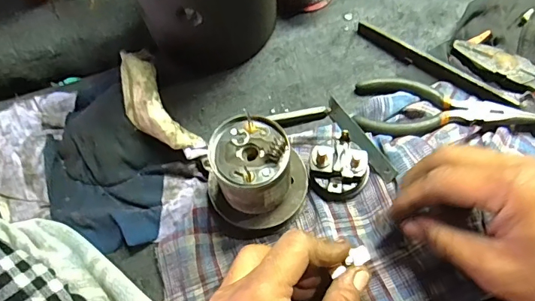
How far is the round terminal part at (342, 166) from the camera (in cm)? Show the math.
Edge pixels: (342, 132), (341, 201)
Real size: about 5.3 cm
Apparent size = sqrt((342 - 341)^2 + (201 - 132)^2) = 69 px
Focal length: about 440 px
Depth = focal length * real size / apparent size = 440 * 5.3 / 69 = 33.8 cm
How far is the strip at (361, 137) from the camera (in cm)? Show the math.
Edge pixels: (328, 101), (396, 183)
Real size: about 8.5 cm
Apparent size = sqrt((396 - 328)^2 + (183 - 101)^2) = 107 px
Depth = focal length * real size / apparent size = 440 * 8.5 / 107 = 35.0 cm
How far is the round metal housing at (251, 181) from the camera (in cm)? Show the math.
Edge pixels: (257, 116), (257, 232)
Real size: about 8.1 cm
Apparent size = 232 - 116 = 116 px
Depth = focal length * real size / apparent size = 440 * 8.1 / 116 = 30.7 cm
